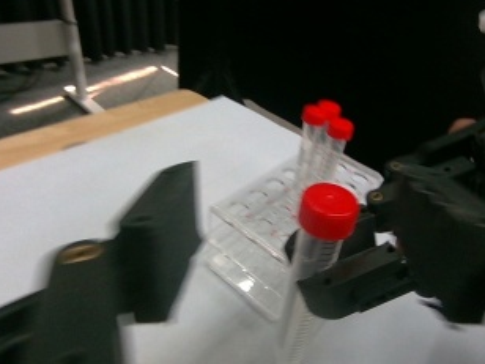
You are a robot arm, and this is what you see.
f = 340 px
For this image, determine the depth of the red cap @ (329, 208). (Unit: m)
About 0.117 metres.
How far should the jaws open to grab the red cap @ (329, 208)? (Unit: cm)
1.9 centimetres or so.
